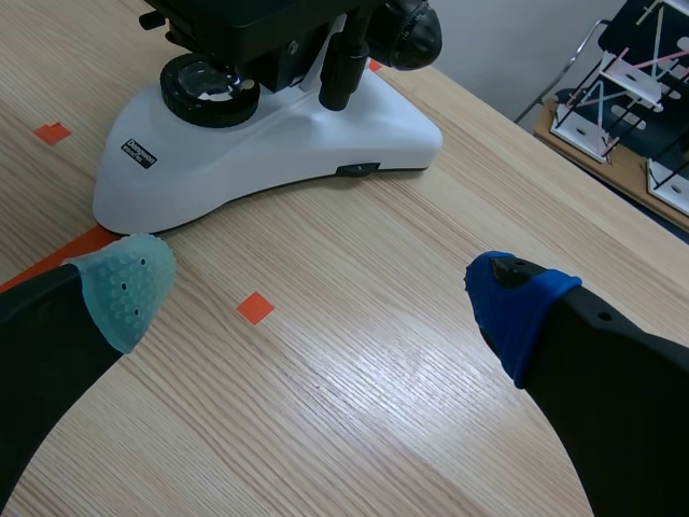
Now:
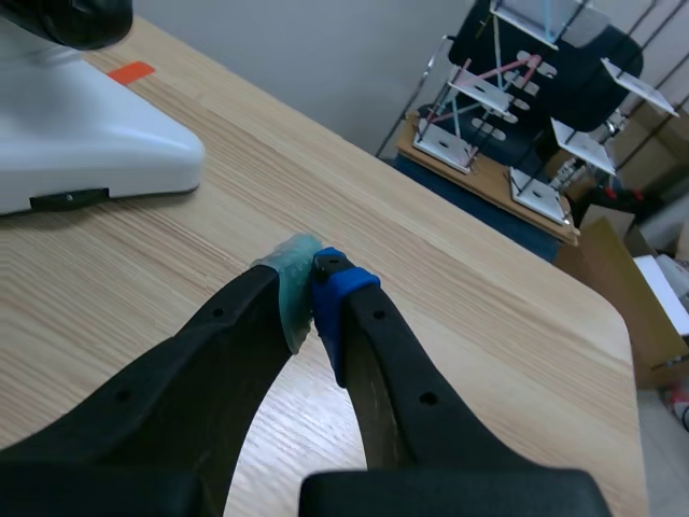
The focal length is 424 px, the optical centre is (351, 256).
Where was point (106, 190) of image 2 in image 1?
[378, 164]
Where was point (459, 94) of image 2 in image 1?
[607, 82]
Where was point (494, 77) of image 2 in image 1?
[650, 65]
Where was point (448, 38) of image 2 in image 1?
[602, 22]
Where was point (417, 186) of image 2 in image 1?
[587, 177]
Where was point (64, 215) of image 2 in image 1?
[345, 180]
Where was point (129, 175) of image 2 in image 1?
[395, 154]
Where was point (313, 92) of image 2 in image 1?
[450, 70]
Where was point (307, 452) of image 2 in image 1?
hidden
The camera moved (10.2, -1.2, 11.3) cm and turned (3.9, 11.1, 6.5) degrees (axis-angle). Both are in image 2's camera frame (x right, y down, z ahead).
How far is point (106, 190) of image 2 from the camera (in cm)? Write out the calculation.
Same point in image 1: (378, 164)
Lens distortion: small
Without the rotation = (378, 164) rotated by (-3.9, -11.1, -6.5) degrees = (287, 195)
Shift in x = 287 - 106 = 181 px
Pixels from centre = 287 - 351 = -64 px
Depth = (focal length * move right - pixels from centre * move ahead) / shift = (424 * 10.2 - (-64) * 11.3) / 181 = (4324.8 - (-723.2)) / 181 = 5048 / 181 = 27.9 cm
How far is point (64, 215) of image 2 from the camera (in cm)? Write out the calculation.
Same point in image 1: (345, 180)
Lens distortion: small
Without the rotation = (345, 180) rotated by (-3.9, -11.1, -6.5) degrees = (255, 214)
Shift in x = 255 - 64 = 191 px
Pixels from centre = 255 - 351 = -96 px
Depth = (focal length * move right - pixels from centre * move ahead) / shift = (424 * 10.2 - (-96) * 11.3) / 191 = (4324.8 - (-1084.8)) / 191 = 5409.6 / 191 = 28.3 cm
